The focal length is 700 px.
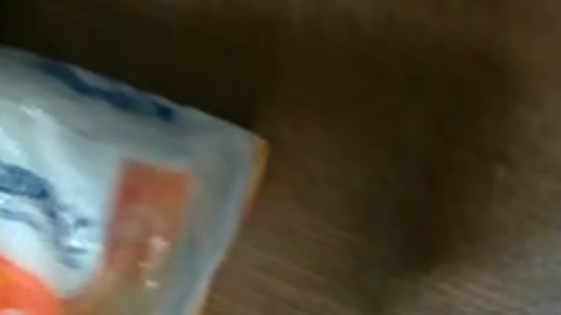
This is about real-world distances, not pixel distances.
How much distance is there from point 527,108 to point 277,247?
0.139 ft

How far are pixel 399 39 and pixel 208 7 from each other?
0.090 ft

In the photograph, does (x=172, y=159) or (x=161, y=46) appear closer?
(x=172, y=159)

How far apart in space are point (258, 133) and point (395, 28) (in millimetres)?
25

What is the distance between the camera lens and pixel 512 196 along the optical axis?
0.101 metres

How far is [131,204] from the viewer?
8.6 cm

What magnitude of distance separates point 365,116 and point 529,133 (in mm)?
21

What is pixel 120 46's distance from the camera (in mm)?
108

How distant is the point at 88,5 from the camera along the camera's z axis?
10.7 cm

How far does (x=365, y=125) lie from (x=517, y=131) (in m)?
0.019

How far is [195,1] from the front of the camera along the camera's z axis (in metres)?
0.102

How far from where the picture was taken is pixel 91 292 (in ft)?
0.297

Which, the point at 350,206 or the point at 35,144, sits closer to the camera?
the point at 35,144

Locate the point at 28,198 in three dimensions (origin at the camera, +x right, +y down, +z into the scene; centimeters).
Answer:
(-3.4, 0.6, 9.0)

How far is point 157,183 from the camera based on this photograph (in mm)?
85

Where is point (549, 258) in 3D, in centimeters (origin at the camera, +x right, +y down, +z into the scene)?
(3.6, 1.4, 10.4)

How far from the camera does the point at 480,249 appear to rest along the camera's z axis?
0.346 ft

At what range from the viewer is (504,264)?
0.106 meters

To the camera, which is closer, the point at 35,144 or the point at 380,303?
the point at 35,144

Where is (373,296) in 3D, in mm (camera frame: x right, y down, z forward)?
(14, 22, 113)

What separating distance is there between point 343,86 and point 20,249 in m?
0.051
